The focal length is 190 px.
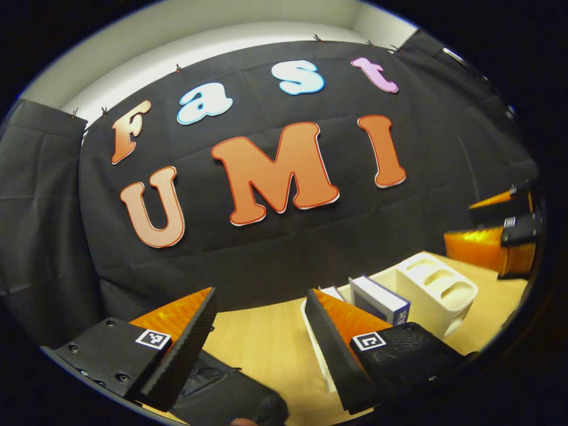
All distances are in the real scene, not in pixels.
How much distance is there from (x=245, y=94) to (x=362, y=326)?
0.81m

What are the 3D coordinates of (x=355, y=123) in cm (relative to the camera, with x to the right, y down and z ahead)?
(28.4, -38.4, 61.8)

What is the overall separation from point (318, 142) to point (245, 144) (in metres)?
0.26

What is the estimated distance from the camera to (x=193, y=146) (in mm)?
605

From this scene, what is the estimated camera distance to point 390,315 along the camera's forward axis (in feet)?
0.73

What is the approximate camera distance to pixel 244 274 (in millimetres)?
673

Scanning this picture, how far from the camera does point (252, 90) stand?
59.0 cm

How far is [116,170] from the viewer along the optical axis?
0.60m

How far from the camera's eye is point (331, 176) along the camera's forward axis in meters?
0.64

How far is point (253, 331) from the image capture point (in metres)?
0.55

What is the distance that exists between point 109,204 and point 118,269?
37.5cm

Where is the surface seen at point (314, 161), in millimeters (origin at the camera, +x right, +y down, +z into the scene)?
(108, -201, 625)

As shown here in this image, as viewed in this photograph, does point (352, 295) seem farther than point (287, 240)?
No

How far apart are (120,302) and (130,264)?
30.1 centimetres

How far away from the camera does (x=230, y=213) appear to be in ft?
2.10

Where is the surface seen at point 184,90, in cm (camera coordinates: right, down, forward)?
(-41.5, -62.9, 58.2)

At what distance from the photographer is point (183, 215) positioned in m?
0.63

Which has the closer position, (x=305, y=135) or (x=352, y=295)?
(x=352, y=295)

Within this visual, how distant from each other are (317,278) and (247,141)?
2.082 ft

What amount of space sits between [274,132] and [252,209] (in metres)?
0.32

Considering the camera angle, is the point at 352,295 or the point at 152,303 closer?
the point at 352,295
